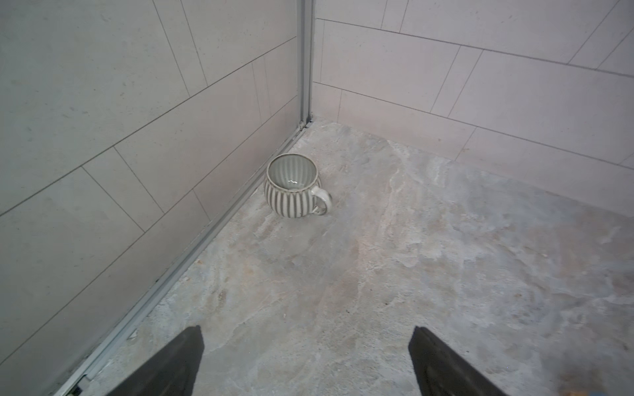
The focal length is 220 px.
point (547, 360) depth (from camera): 11 inches
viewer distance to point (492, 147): 19 inches
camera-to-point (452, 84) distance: 18 inches
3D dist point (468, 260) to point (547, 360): 5 inches
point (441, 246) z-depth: 15 inches
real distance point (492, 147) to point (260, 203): 20 inches
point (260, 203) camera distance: 17 inches
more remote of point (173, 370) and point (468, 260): Point (468, 260)
